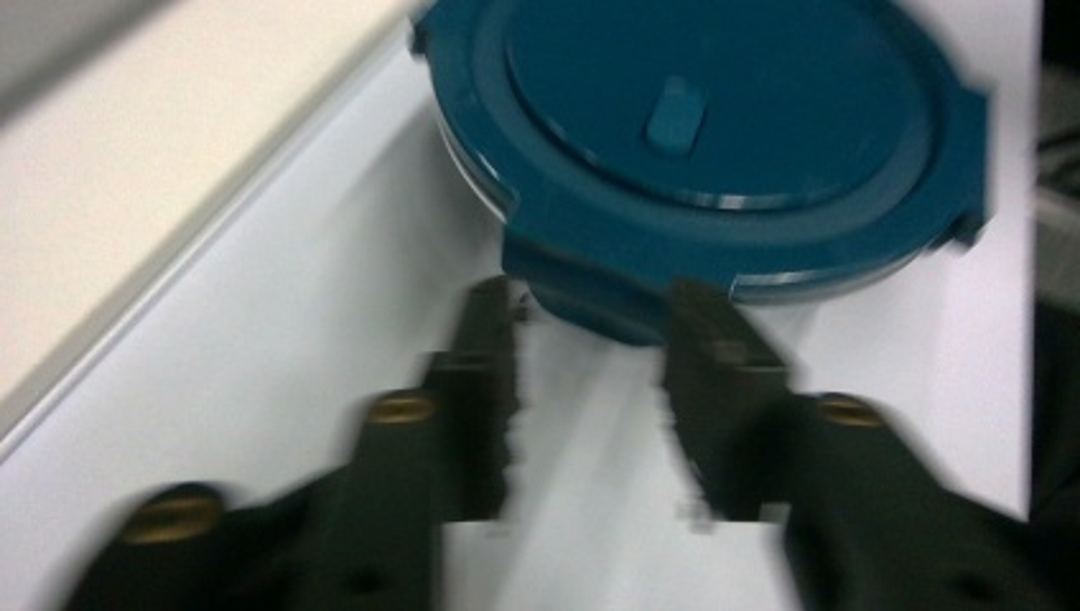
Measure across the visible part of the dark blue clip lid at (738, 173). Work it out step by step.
Physical span ≈ 12.2 cm
Edge pixels: (464, 173), (987, 173)
Span in the image = 987 - 464 = 523 px
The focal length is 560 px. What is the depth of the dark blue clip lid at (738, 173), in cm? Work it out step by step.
Depth = focal length · physical span / span in the image = 560 · 12.2 / 523 = 13.1 cm
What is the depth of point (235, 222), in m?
0.192
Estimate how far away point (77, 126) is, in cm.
19.2
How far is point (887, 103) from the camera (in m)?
0.137
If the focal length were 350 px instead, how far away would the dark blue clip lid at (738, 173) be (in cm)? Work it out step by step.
Depth = focal length · physical span / span in the image = 350 · 12.2 / 523 = 8.2 cm
